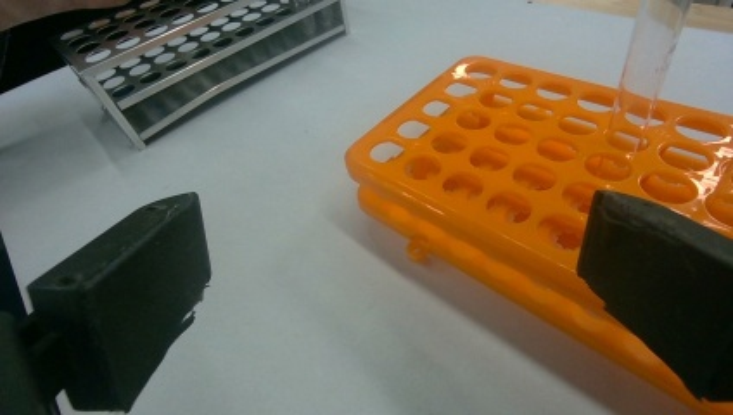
range to the spot at (370, 315) (cm): 18.7
farther item, the orange rack at pixel (521, 173) vs the spot at (362, 31): spot at (362, 31)
farthest of the spot at (275, 90) and the spot at (699, 132): spot at (275, 90)
